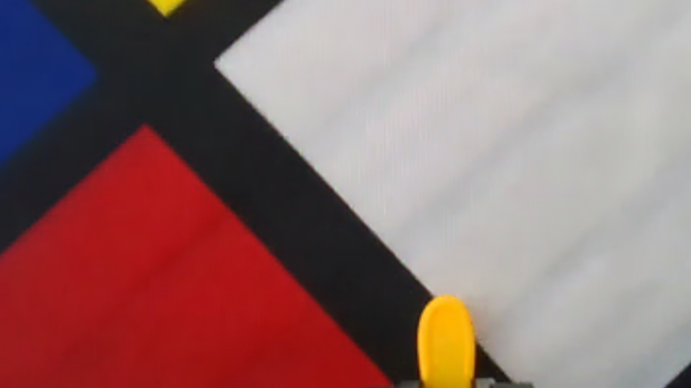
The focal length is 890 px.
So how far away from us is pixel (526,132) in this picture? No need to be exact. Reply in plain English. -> Looks like 27 centimeters.
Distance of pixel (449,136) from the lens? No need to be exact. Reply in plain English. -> Approximately 27 centimeters.
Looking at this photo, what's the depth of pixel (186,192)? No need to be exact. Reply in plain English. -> It's about 28 centimeters away.
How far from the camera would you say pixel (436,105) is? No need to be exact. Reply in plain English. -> Estimated at 27 centimeters.
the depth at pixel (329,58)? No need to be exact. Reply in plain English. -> It's roughly 27 centimeters from the lens.
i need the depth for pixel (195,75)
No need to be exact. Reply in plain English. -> The camera is 28 centimeters from pixel (195,75).
